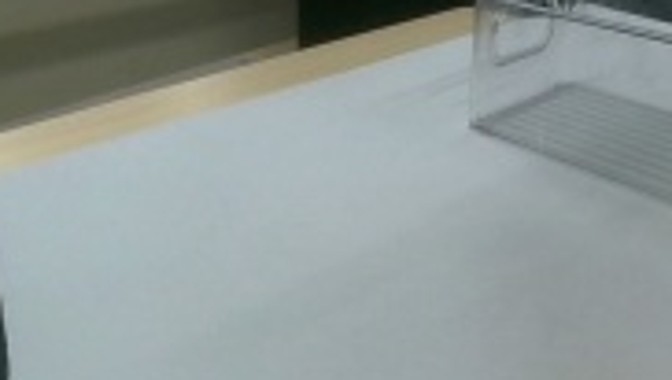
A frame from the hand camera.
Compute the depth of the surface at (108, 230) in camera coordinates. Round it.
33 centimeters.
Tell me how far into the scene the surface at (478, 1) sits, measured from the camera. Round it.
39 centimeters.
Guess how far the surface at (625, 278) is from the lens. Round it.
31 centimeters.
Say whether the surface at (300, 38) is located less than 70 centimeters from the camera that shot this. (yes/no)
No.
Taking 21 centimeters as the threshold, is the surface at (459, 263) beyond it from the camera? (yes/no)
Yes.
